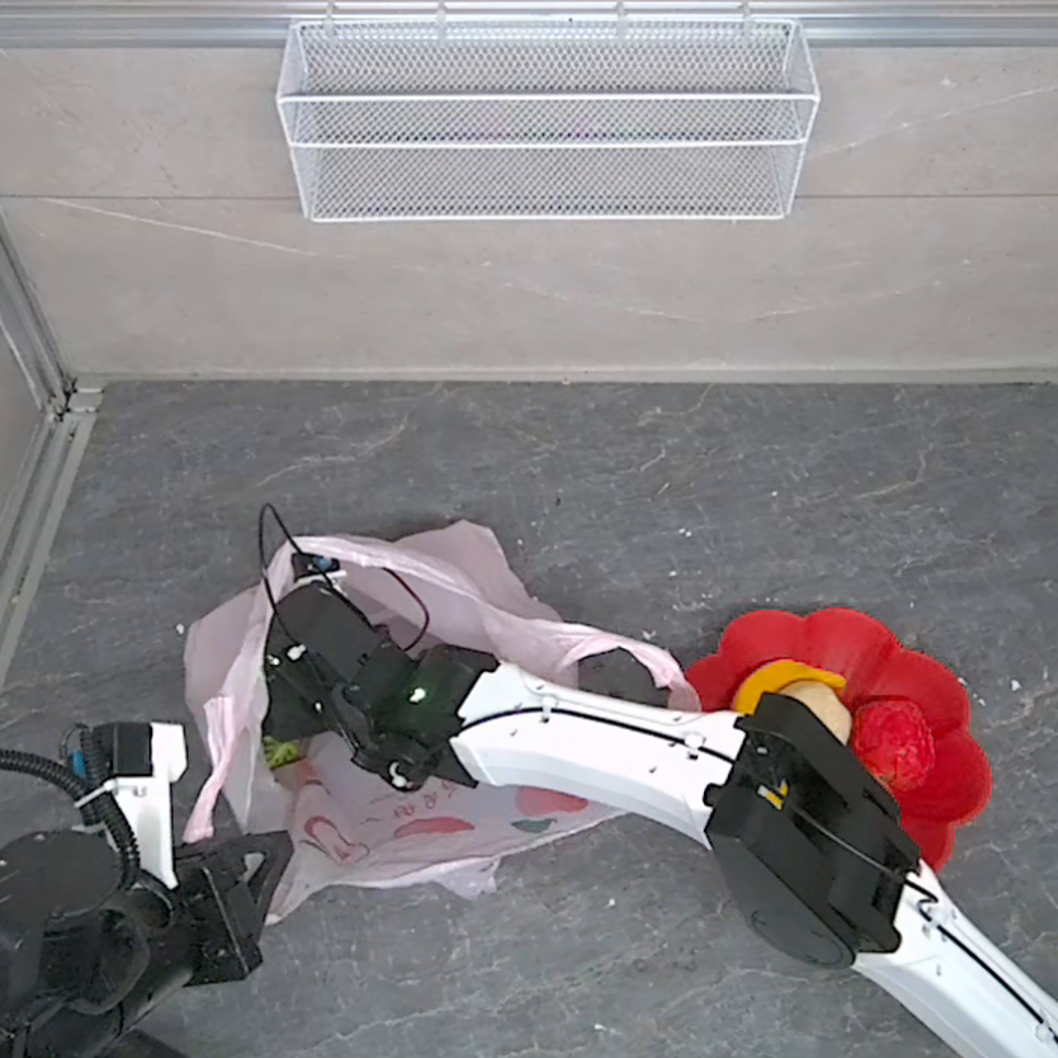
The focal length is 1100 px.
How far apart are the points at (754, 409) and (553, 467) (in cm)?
23.9
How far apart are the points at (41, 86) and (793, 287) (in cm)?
76.6
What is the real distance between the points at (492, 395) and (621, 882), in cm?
54.7
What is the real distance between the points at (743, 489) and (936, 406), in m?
0.258
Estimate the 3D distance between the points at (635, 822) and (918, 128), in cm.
68.4
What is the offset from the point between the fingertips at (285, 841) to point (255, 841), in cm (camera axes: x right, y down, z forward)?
-1.1, -1.0, -2.9
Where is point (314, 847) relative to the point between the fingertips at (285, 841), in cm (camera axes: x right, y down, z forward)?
0.5, 2.6, 6.6
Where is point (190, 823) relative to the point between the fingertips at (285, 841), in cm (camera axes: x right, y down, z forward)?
-4.3, -2.7, -5.1
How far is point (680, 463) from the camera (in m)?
1.160
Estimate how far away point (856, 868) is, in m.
0.586
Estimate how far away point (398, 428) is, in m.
1.191
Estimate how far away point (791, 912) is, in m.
0.570
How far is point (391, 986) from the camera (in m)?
0.830
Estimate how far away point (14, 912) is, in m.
0.461
